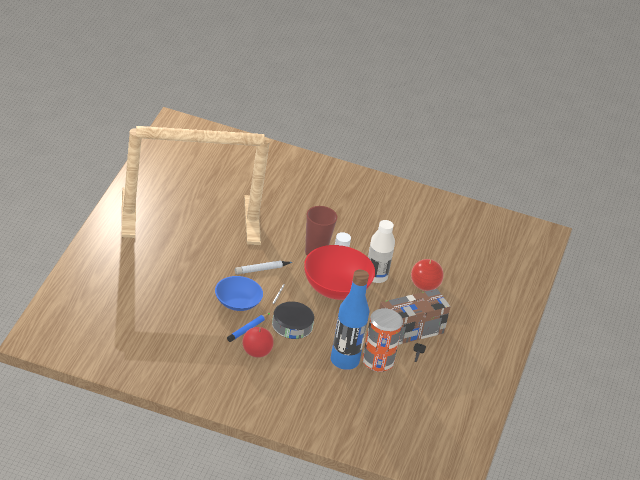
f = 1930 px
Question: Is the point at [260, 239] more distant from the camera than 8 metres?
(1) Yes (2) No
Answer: 2

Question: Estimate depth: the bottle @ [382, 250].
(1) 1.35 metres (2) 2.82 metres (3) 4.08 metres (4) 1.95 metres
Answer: 3

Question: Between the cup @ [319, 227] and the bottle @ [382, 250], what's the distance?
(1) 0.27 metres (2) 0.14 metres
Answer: 2

